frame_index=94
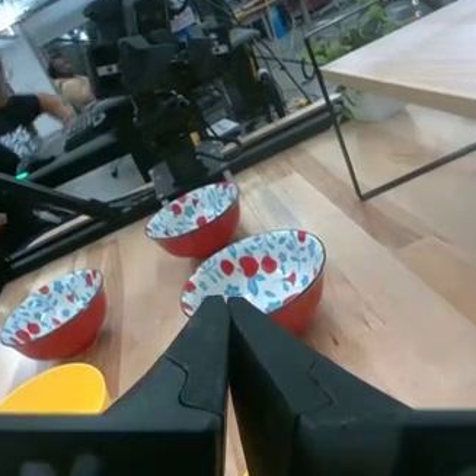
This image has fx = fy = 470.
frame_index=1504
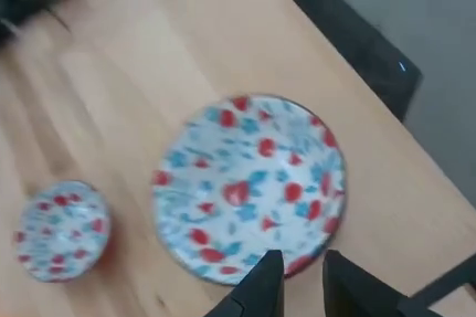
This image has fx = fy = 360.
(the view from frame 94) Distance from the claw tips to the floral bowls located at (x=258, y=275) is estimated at 31.6 centimeters.
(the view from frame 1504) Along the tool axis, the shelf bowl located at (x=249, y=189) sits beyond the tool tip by 15.6 centimeters.
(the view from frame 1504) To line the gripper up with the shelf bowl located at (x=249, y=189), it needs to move 2.4 centimeters left.
